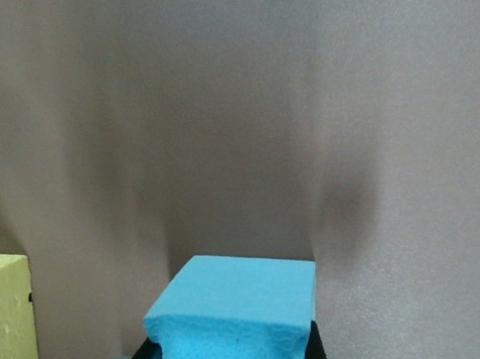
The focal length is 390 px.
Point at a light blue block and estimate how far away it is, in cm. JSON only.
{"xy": [231, 321], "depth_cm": 12.3}
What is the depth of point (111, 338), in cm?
20.1
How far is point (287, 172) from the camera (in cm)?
17.4
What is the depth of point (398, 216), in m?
0.171
